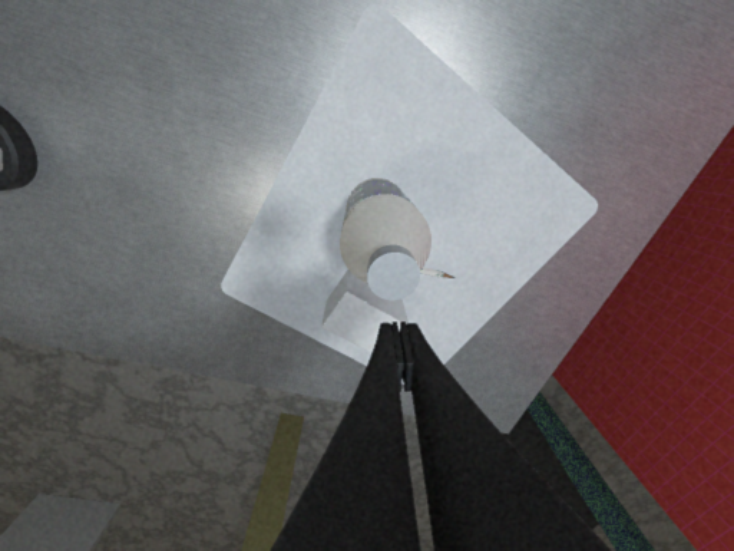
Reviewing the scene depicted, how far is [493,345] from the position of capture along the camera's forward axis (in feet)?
1.36

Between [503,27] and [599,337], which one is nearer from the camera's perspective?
[503,27]

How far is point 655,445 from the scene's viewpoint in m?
0.49

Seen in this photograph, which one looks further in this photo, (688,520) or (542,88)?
(688,520)

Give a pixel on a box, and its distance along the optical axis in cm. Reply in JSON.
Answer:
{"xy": [359, 312], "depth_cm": 31.2}

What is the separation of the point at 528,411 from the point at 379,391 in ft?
6.24

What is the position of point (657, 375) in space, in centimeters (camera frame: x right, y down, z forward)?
(52.0, 17.9, 51.7)

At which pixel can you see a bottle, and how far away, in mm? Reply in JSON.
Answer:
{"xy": [384, 230], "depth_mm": 182}

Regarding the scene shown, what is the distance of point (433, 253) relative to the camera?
1.153 feet

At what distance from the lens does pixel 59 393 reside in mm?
1628

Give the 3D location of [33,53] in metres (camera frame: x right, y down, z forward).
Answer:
(-0.302, -0.201, 0.262)

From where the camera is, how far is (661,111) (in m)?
0.29

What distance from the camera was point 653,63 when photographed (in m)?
0.28

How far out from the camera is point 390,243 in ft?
0.58

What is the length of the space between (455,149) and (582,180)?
0.15 m

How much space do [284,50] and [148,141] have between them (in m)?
0.17

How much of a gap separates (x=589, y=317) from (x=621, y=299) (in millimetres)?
314

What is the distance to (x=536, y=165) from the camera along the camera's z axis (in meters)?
0.31

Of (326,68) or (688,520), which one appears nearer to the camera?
(326,68)
